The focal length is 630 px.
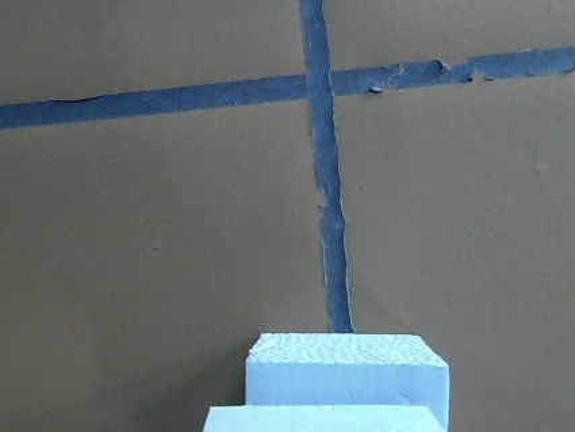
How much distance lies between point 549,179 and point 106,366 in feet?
0.604

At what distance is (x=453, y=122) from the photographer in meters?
0.240

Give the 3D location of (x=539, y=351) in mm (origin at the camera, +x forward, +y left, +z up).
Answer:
(237, -94, -50)

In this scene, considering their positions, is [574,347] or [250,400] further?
[574,347]

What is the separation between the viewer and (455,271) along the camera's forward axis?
23.9 centimetres

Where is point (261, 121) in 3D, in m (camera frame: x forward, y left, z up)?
(0.243, 0.010, 0.037)

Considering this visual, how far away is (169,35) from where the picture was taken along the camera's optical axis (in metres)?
0.245

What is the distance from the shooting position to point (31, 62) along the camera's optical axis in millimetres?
248

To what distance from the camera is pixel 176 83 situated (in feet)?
0.804

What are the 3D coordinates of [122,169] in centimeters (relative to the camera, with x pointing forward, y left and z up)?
(24.5, 6.5, 1.8)

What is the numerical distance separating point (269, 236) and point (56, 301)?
87 mm

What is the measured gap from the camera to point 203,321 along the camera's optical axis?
0.243 metres

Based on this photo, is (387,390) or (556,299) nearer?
(387,390)

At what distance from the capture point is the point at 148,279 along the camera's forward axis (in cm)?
24.4

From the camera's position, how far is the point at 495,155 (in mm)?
239

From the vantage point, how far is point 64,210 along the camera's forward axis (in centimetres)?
24.6

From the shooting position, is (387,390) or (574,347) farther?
(574,347)

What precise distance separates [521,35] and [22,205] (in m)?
0.205

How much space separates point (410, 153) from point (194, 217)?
87mm

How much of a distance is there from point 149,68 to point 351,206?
3.78 inches

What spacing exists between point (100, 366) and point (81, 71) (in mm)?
116
